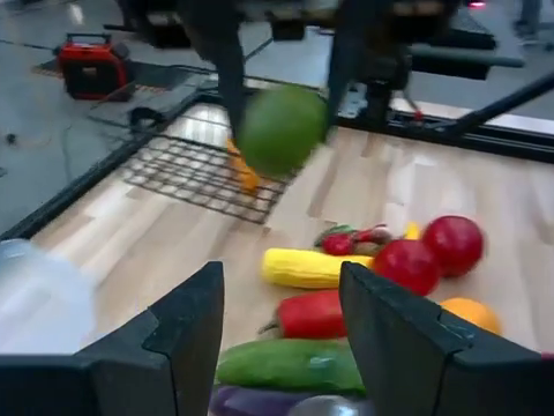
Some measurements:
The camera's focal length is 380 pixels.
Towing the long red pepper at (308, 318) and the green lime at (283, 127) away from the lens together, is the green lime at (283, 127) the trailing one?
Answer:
Yes.
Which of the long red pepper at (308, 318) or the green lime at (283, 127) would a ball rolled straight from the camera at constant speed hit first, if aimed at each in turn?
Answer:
The green lime.
